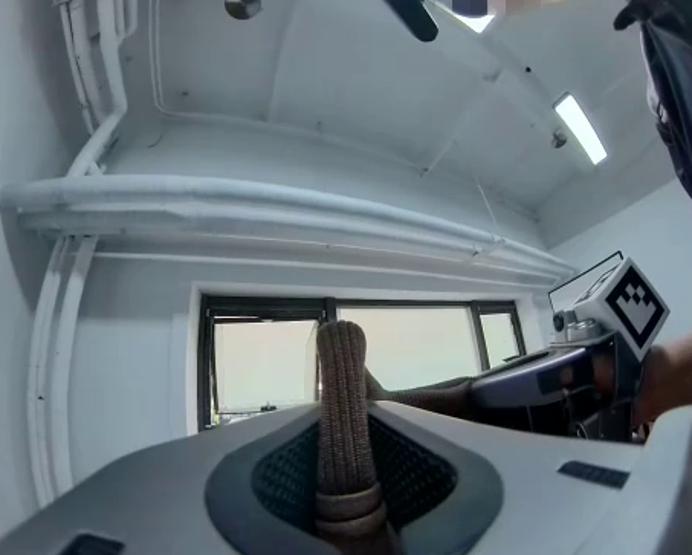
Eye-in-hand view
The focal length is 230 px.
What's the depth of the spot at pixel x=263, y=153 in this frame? Around 163.4 cm.
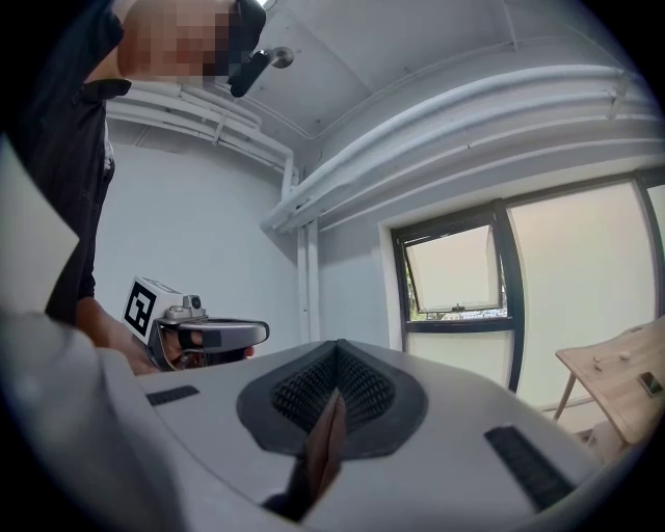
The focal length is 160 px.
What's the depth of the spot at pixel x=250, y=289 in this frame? Around 150.5 cm.
